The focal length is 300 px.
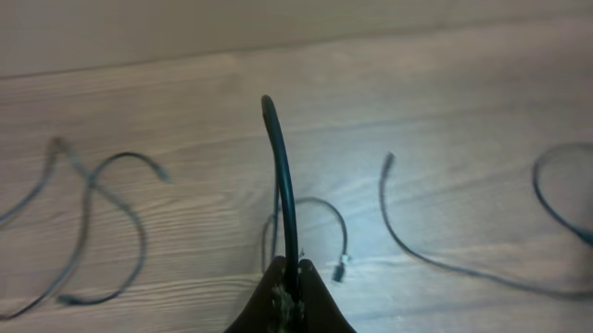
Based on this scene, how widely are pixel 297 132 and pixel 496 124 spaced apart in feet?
1.059

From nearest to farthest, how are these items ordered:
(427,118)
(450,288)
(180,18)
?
1. (450,288)
2. (180,18)
3. (427,118)

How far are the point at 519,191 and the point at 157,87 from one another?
0.612 meters

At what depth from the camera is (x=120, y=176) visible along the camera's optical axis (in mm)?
481

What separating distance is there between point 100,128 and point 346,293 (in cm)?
47.8

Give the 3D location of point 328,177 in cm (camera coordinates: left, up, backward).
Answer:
(-4.9, -1.6, -47.1)

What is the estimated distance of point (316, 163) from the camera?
47.7 cm

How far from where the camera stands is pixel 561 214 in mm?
445

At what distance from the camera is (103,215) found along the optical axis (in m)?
0.465

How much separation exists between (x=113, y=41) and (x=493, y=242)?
66.9cm

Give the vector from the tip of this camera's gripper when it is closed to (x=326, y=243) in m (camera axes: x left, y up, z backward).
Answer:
(-0.044, -0.080, -0.350)

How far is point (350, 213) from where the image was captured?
455 millimetres

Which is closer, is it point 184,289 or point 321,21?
point 184,289

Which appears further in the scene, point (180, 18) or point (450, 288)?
point (180, 18)

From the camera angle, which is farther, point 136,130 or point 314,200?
point 136,130

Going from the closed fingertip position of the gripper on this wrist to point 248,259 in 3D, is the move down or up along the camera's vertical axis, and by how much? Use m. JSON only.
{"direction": "down", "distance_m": 0.102}

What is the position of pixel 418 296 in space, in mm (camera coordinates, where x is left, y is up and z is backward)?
(-171, -183, -423)

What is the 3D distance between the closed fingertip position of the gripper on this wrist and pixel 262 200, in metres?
0.373

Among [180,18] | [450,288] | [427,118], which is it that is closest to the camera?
[450,288]

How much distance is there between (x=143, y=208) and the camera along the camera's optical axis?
46.6 centimetres

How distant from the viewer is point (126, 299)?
43.2 cm

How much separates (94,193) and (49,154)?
11.1 centimetres

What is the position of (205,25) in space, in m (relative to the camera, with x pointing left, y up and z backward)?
(0.146, 0.225, -0.475)

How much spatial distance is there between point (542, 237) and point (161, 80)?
2.152 feet

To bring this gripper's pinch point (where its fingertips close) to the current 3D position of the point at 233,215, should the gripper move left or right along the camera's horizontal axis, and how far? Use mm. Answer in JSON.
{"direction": "left", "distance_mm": 96}

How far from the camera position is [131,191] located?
0.474 metres

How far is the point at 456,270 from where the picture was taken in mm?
430
